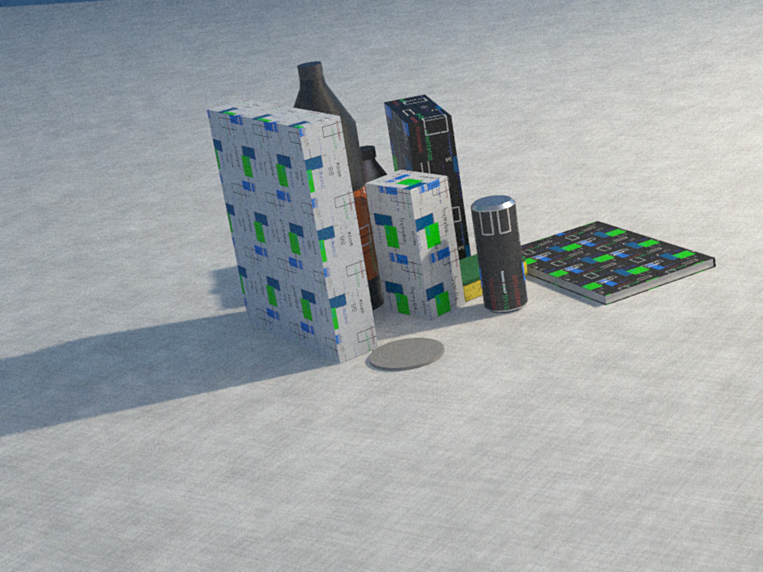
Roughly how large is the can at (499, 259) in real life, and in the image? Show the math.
True size ≈ 14.1 cm
Edges: (491, 195), (507, 312)
Size in pixels = √((507 − 491)² + (312 − 195)²) = 118 px
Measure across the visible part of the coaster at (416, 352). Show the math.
True size ≈ 8.6 cm
Edges: (369, 359), (443, 349)
Size in pixels = √((443 − 369)² + (359 − 349)²) = 75 px
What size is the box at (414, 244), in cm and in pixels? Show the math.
True size ≈ 18.2 cm
Edges: (404, 170), (425, 319)
Size in pixels = √((425 − 404)² + (319 − 170)²) = 150 px
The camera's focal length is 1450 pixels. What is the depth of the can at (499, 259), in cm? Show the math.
Distance from the camera = focal length × true size ÷ size in pixels = 1450 × 14.1 ÷ 118 = 173.3 cm
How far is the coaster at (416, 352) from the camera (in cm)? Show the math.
Distance from the camera = focal length × true size ÷ size in pixels = 1450 × 8.6 ÷ 75 = 166.3 cm
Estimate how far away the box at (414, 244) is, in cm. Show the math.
Distance from the camera = focal length × true size ÷ size in pixels = 1450 × 18.2 ÷ 150 = 175.9 cm
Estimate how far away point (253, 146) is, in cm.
167.2
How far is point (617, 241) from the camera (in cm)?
188.0
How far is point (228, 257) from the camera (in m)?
2.117
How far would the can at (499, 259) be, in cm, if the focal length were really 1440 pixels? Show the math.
Distance from the camera = focal length × true size ÷ size in pixels = 1440 × 14.1 ÷ 118 = 172.1 cm
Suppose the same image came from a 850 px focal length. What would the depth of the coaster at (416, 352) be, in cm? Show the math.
Distance from the camera = focal length × true size ÷ size in pixels = 850 × 8.6 ÷ 75 = 97.5 cm
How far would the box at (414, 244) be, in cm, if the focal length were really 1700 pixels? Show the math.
Distance from the camera = focal length × true size ÷ size in pixels = 1700 × 18.2 ÷ 150 = 206.3 cm
